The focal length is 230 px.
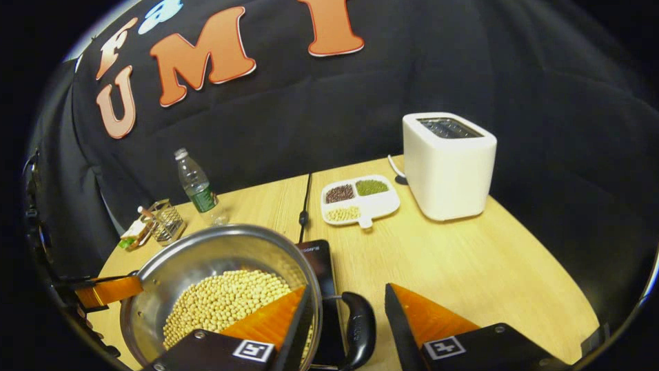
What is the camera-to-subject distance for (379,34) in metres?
0.488

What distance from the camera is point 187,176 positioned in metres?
0.421

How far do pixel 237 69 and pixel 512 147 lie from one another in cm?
90.2

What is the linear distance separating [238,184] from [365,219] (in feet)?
1.714

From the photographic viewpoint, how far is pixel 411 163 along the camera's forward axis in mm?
405

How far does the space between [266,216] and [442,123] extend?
429 millimetres

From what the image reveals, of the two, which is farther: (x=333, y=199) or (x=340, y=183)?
(x=340, y=183)

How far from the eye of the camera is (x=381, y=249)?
0.325m

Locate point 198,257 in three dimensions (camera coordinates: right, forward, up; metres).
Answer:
(-0.182, 0.249, -0.109)

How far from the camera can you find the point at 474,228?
30.1cm

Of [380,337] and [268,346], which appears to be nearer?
[268,346]

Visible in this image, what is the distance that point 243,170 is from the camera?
0.701m

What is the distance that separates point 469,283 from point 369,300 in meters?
0.135

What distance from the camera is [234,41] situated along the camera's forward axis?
18.33 inches

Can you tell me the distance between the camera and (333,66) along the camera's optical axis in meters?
0.547

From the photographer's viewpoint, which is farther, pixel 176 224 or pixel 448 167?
pixel 176 224

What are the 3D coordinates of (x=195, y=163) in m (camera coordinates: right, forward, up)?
(-0.305, 0.433, 0.058)
